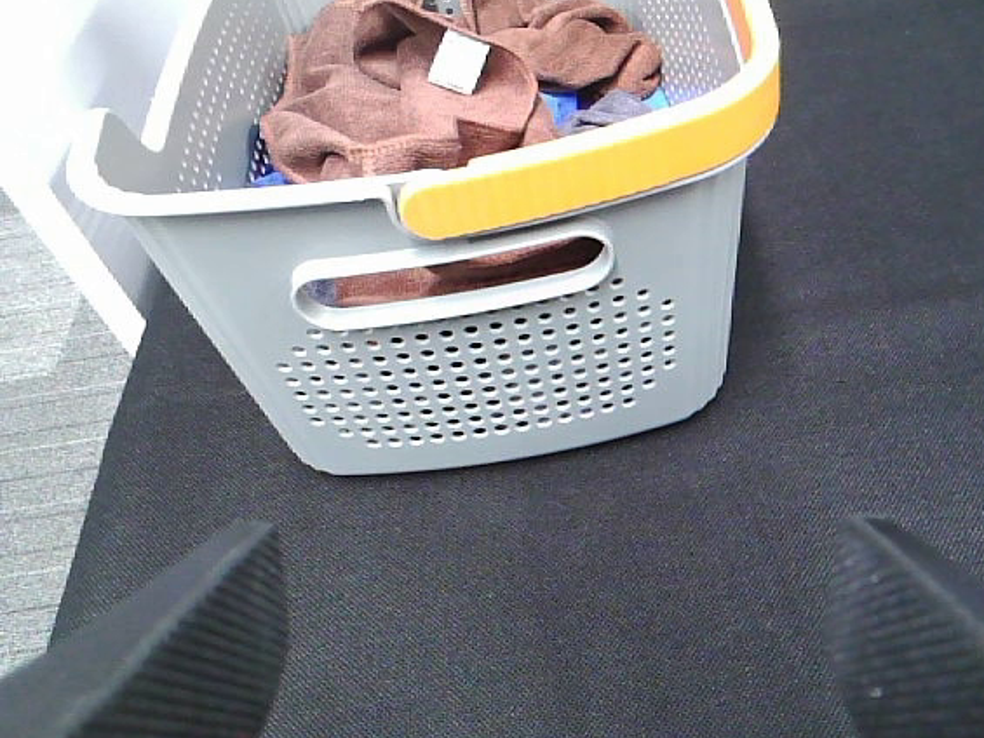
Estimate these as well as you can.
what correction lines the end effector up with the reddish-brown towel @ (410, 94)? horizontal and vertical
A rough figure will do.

Relative to where the gripper currently aims, the reddish-brown towel @ (410, 94) lies 3 inches to the left and 1 inch up.

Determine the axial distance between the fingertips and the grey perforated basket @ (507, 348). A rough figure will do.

For the fingertips to be even with the grey perforated basket @ (507, 348), the arm must advance 9 inches.

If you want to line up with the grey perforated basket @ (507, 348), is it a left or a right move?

For alignment with the grey perforated basket @ (507, 348), the direction of travel is left.

